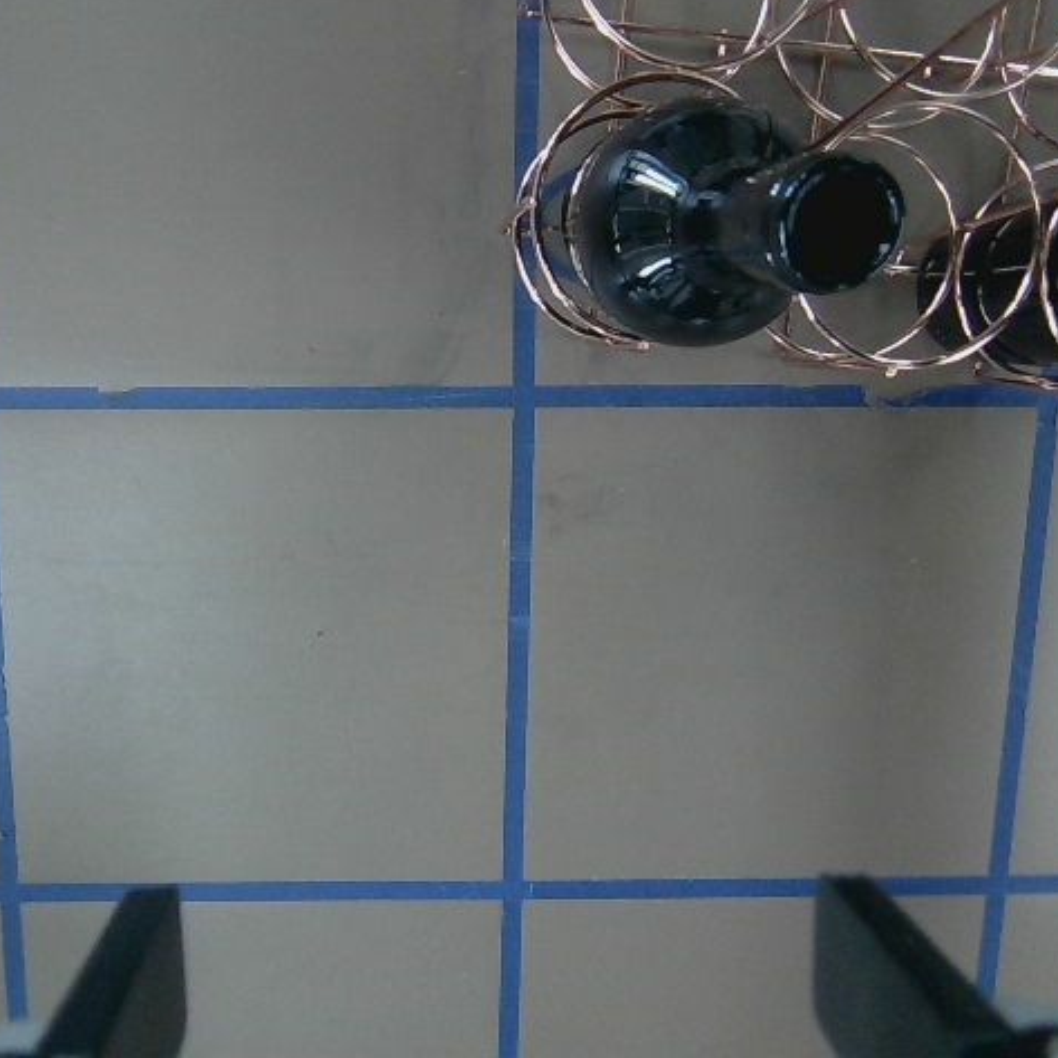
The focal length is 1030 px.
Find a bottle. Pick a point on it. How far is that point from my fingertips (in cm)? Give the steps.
Where the fingertips would meet: pixel (492, 903), depth ≈ 16.0 cm
Bottle: pixel (705, 220), depth ≈ 25.8 cm
Forward = object depth - fingertip depth = 25.8 - 16.0 = 9.8 cm
Right of the fingertips ≈ 6.0 cm
Down from the fingertips ≈ -13.4 cm
Straight-line distance = sqrt(forward^2 + right^2 + down^2) = sqrt(9.8^2 + 6.0^2 + (-13.4)^2) = 17.7 cm
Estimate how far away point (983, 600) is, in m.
0.480
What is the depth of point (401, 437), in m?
0.465
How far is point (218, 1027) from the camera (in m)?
0.515
